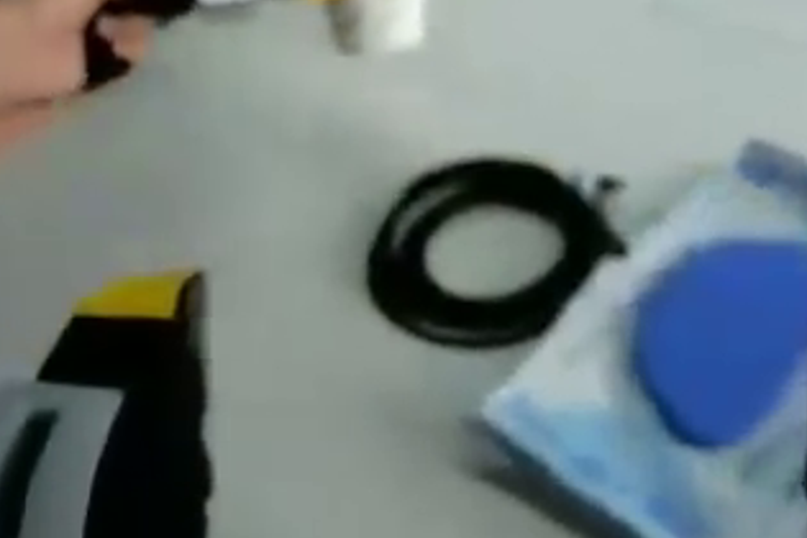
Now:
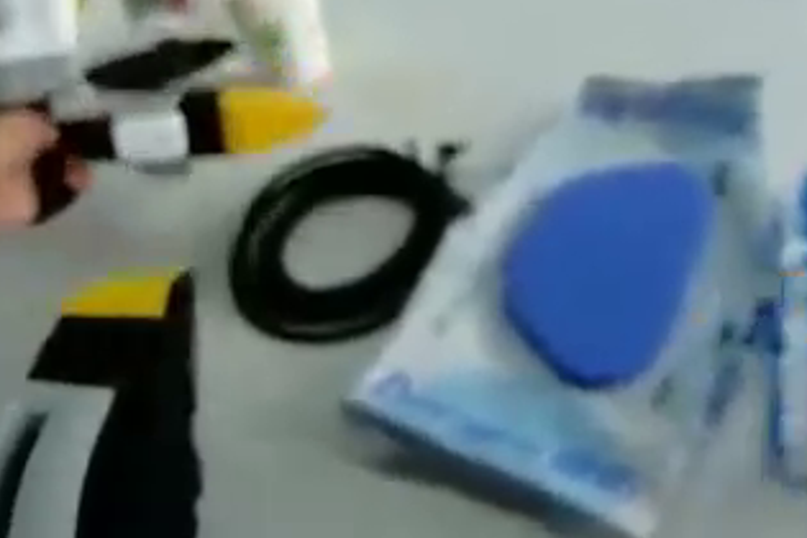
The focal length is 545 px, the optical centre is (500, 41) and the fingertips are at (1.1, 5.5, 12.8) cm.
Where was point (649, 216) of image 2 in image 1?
[780, 295]
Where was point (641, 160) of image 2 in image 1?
[785, 237]
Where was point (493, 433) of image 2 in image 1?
[597, 468]
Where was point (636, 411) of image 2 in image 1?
[725, 475]
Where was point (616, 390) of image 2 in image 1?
[713, 453]
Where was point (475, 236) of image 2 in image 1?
[621, 278]
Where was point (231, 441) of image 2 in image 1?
[348, 429]
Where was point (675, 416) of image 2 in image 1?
[757, 486]
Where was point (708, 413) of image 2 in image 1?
[786, 490]
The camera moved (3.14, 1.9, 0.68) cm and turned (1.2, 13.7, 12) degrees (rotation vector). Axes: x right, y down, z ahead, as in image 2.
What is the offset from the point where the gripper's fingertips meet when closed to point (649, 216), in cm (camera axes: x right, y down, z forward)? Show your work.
In image 1: (780, 295)
Lens distortion: too large to triangulate
Estimated depth ≈ 21.1 cm
Right of the camera ≈ 6.2 cm
Down from the camera ≈ 7.3 cm
From the fingertips = (right, down, depth) − fingertips = (6.2, 7.3, 21.1) − (1.1, 5.5, 12.8) = (5.1, 1.8, 8.3) cm
Would closing now pinch that exact spot? no
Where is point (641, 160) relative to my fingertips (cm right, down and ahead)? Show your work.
In image 1: (785, 237)
Lens distortion: too large to triangulate
Estimated depth ≈ 24.8 cm
Right of the camera ≈ 6.7 cm
Down from the camera ≈ 5.6 cm
From the fingertips = (right, down, depth) − fingertips = (6.7, 5.6, 24.8) − (1.1, 5.5, 12.8) = (5.6, 0.1, 12.0) cm
Would closing now pinch that exact spot? no
